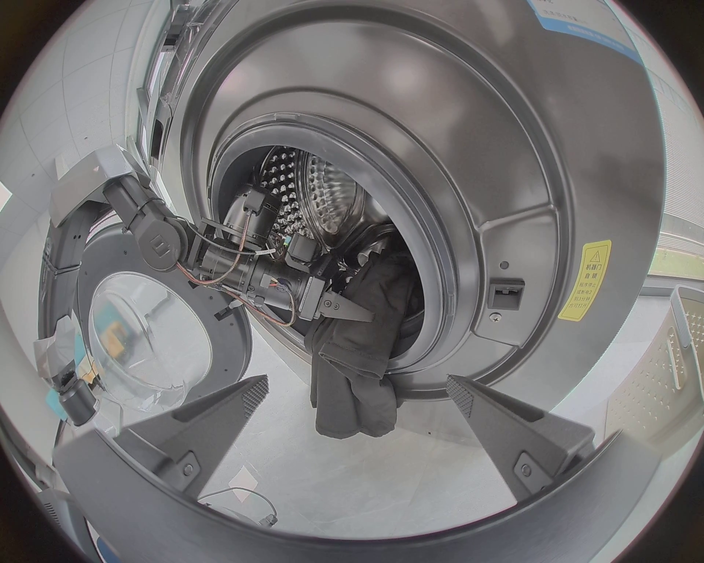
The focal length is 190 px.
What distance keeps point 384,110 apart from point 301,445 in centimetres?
68.5

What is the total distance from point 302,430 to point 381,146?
2.200 ft

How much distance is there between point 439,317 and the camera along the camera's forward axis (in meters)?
0.139

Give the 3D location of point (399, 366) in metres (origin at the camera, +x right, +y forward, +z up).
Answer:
(0.057, 0.216, -0.103)

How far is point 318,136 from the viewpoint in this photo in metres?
0.095

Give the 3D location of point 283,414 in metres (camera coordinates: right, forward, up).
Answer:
(-0.230, 0.534, -0.444)

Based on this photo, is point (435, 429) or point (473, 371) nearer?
point (473, 371)

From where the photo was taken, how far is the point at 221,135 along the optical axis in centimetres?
12.6

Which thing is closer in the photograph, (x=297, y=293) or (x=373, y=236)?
(x=297, y=293)

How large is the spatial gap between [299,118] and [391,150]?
2.41 inches

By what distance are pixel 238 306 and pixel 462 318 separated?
35.9cm

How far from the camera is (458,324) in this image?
0.442 ft

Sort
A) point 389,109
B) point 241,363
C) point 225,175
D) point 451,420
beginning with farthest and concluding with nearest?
1. point 241,363
2. point 451,420
3. point 225,175
4. point 389,109

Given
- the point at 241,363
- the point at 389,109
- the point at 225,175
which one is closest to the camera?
the point at 389,109

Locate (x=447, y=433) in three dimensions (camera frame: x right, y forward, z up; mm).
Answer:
(193, 299, -310)

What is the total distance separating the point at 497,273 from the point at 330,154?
4.79 inches

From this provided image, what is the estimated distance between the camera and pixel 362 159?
9.5 centimetres

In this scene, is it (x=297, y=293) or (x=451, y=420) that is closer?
(x=297, y=293)

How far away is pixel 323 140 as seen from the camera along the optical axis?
0.316ft

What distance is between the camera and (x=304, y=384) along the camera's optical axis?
0.619m

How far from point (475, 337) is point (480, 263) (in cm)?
6.8

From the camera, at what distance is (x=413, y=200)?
0.320 feet

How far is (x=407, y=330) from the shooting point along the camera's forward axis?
0.253m
